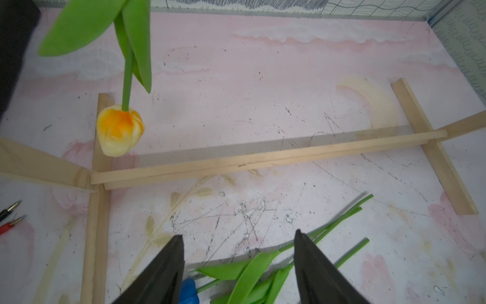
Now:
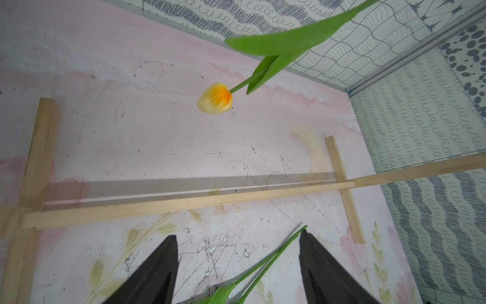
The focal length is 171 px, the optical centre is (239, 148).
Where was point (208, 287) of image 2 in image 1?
[248, 249]
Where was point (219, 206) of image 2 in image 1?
[252, 171]
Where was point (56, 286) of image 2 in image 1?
[123, 233]
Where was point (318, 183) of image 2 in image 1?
[384, 140]
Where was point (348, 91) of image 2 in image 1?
[429, 18]
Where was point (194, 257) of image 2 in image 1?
[231, 218]
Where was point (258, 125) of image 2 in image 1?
[291, 85]
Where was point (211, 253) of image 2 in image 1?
[249, 216]
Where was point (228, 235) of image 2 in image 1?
[266, 200]
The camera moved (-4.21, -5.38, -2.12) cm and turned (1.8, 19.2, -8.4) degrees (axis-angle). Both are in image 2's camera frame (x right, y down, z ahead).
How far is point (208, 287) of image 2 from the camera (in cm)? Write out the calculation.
Same point in image 1: (248, 249)
Lens distortion: small, but non-square pixels can throw off triangulation
Depth ~ 25.1 cm
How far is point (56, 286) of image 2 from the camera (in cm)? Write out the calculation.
Same point in image 1: (123, 233)
Lens distortion: small, but non-square pixels can throw off triangulation
Depth ~ 18.3 cm
